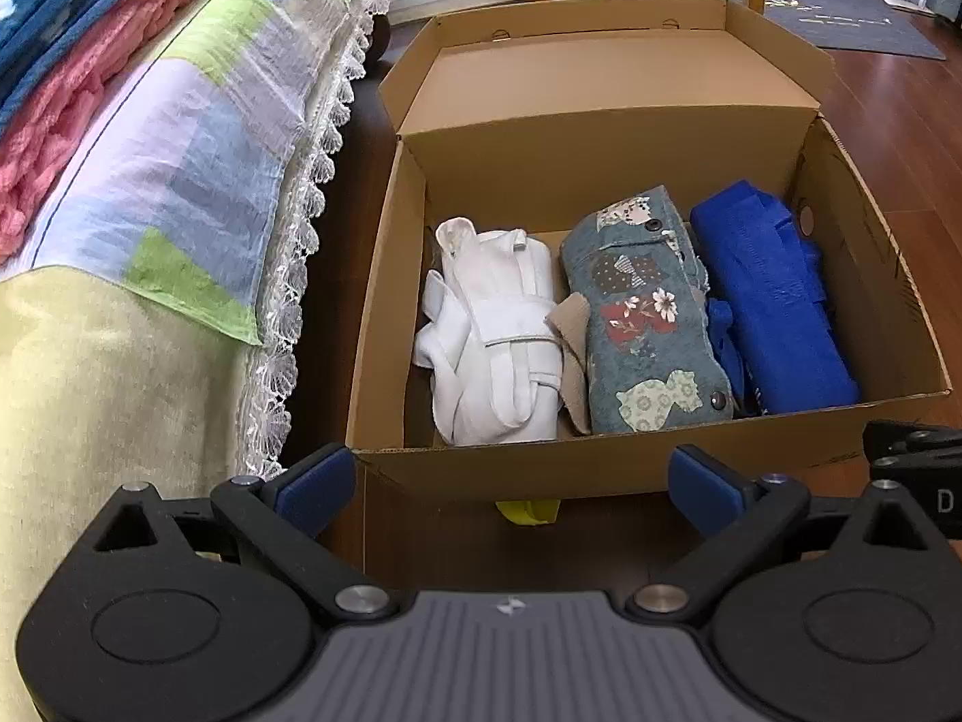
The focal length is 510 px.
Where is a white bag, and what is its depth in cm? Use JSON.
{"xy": [493, 336], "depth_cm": 28.7}
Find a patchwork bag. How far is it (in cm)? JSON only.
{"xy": [642, 315], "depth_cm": 27.9}
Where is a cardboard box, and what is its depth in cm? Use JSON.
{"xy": [649, 466], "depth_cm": 23.0}
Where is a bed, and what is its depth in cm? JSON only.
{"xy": [139, 174], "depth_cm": 24.0}
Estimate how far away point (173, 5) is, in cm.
30.3
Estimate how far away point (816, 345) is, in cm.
25.6
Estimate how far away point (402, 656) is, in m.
0.05
